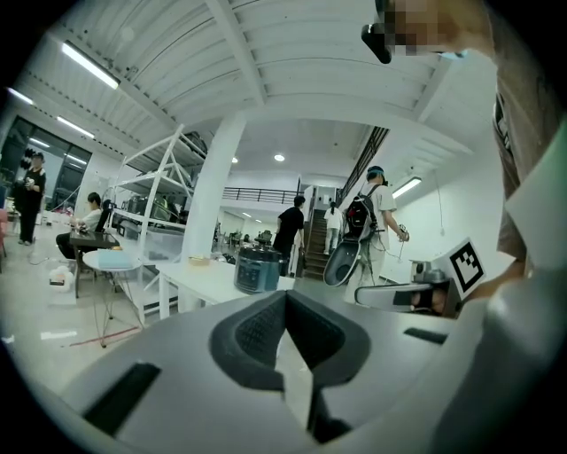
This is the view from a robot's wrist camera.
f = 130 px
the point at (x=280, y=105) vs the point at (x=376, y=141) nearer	the point at (x=280, y=105)
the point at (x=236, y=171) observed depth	26.5 ft
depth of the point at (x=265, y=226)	25.8 ft
